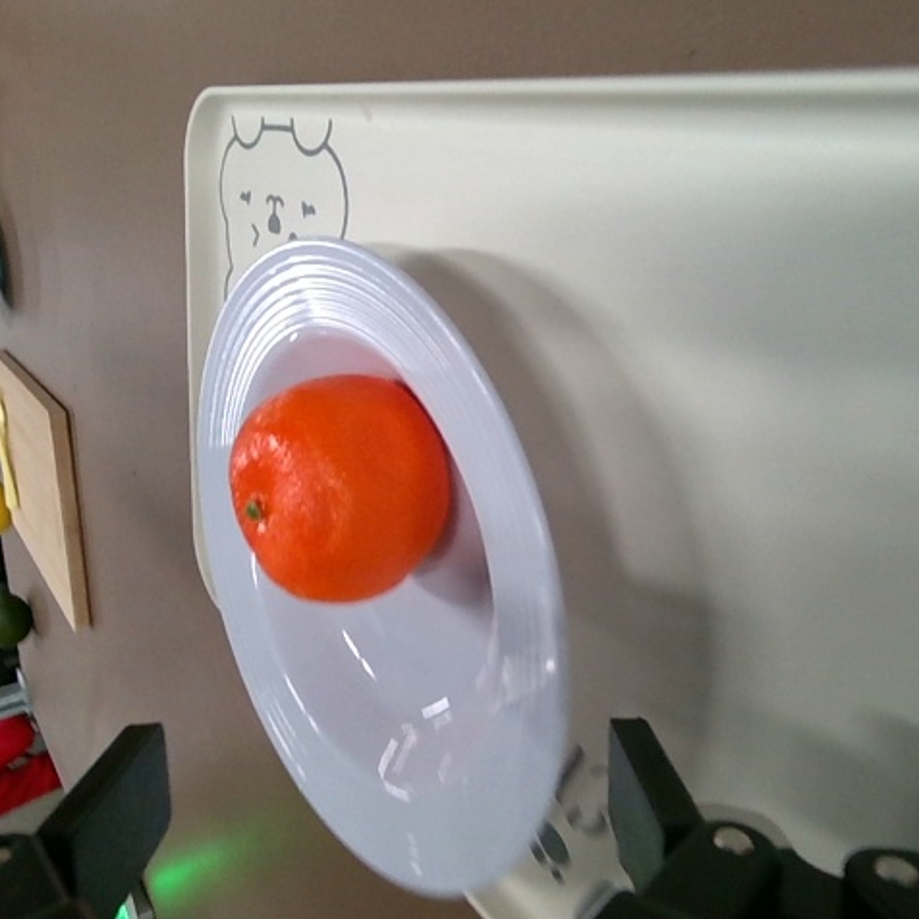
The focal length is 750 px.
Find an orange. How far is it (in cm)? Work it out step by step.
Location: (338, 464)
Edge pixels: (292, 386), (392, 585)
Apparent span = sqrt((392 - 292)^2 + (585 - 386)^2) = 223 px
Physical span ≈ 6.8 cm
Distance from the camera = focal length * physical span / apparent span = 750 * 6.8 / 223 = 22.9 cm
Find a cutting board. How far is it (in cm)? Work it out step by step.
Location: (45, 522)
Edge pixels: (26, 371), (62, 611)
Apparent span = sqrt((62 - 26)^2 + (611 - 371)^2) = 243 px
Physical span ≈ 26.4 cm
Distance from the camera = focal length * physical span / apparent span = 750 * 26.4 / 243 = 81.5 cm
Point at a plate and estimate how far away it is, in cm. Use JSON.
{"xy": [410, 705], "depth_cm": 27.9}
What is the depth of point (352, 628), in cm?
31.0
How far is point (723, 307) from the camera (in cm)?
16.6
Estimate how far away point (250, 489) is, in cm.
22.8
